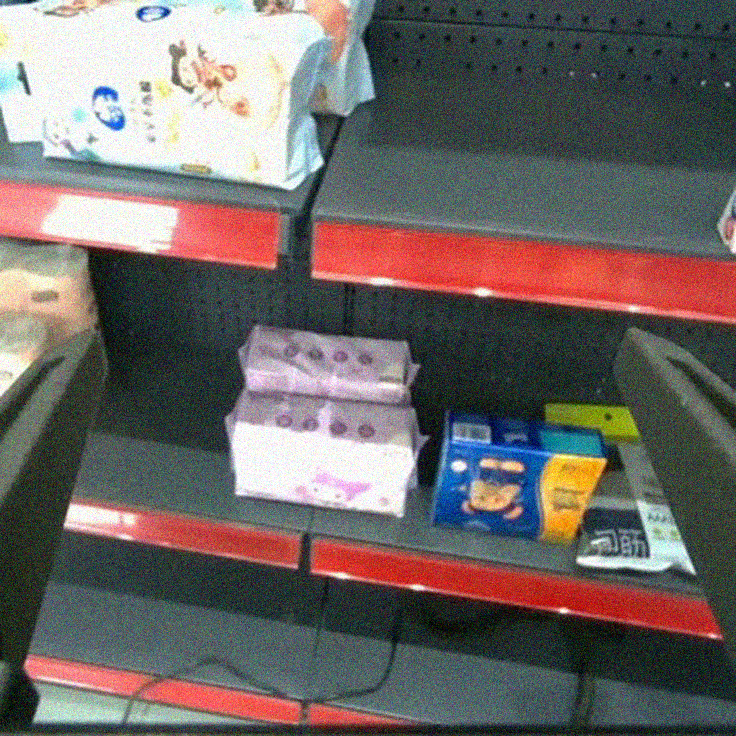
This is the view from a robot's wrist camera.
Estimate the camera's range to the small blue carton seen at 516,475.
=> Roughly 0.692 m.
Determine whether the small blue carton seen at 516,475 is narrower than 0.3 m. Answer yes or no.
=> Yes.
